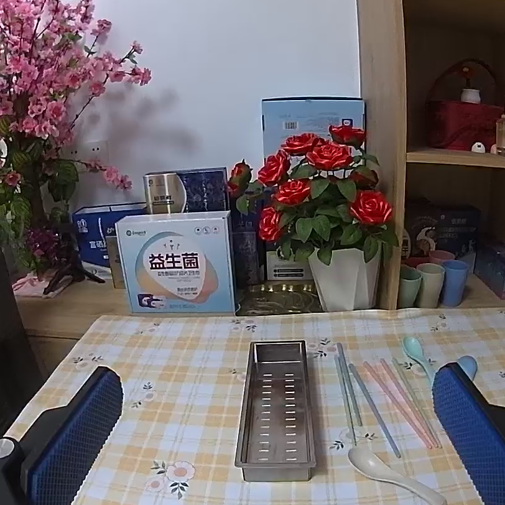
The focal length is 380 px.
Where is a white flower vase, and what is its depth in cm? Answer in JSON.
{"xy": [347, 283], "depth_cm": 80.6}
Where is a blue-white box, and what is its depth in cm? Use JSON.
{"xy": [175, 257], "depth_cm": 88.2}
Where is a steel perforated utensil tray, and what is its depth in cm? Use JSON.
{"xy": [275, 429], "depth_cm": 51.6}
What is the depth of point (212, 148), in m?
1.079
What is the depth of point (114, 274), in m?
1.071
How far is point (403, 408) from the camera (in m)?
0.539
